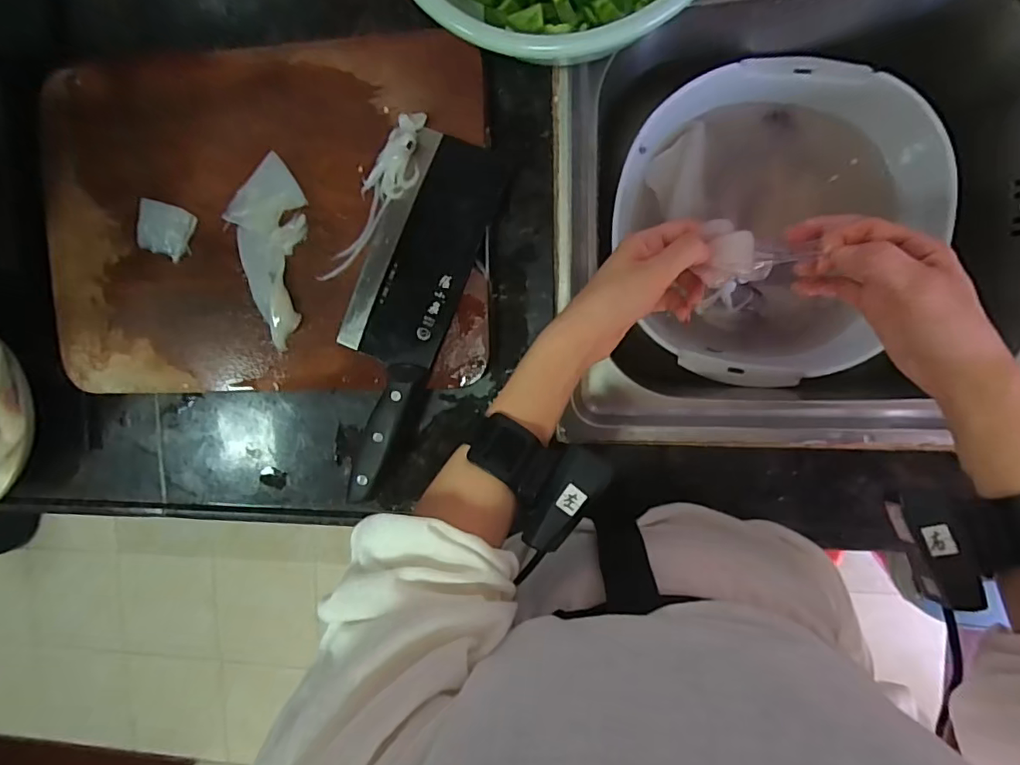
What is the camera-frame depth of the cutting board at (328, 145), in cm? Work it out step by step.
Edge pixels: (41, 137), (487, 137)
Physical span parallel to the image plane ≈ 37.3 cm
Apparent span = 487 - 41 = 446 px
Focal length ≈ 530 px
Depth = focal length × physical span / apparent span = 530 × 37.3 / 446 = 44.3 cm
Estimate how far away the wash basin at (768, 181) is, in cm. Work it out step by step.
Edge pixels: (612, 222), (955, 222)
Physical span parallel to the image plane ≈ 33.7 cm
Apparent span = 955 - 612 = 343 px
Depth = focal length × physical span / apparent span = 530 × 33.7 / 343 = 52.1 cm
